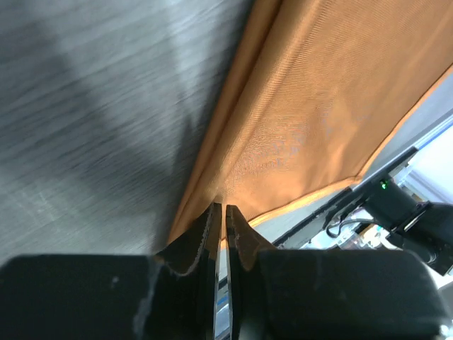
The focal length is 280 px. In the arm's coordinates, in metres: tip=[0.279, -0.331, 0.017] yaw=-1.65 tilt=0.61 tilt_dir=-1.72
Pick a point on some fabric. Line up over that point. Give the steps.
Fabric: pixel (328, 76)
Going straight down, the gripper lands at: (217, 200)
Error right in the picture ≈ 0.065 m
Error up in the picture ≈ 0.053 m
Picture right, in the arm's axes = (cos(yaw), sin(yaw)) = (cos(-1.65), sin(-1.65)) = (-0.079, -0.997)
Picture up, in the arm's axes = (-sin(yaw), cos(yaw)) = (0.997, -0.079)
Move = error right · picture right + error up · picture up = 0.065 · (-0.079, -0.997) + 0.053 · (0.997, -0.079) = (0.048, -0.069) m
Target = tip + move = (0.279, -0.331) + (0.048, -0.069) = (0.327, -0.400) m
Distance to move = √(0.048² + (-0.069)²) = 0.084 m
Lined up to begin with (within 0.02 m)? 0.084 ≥ 0.02, so no
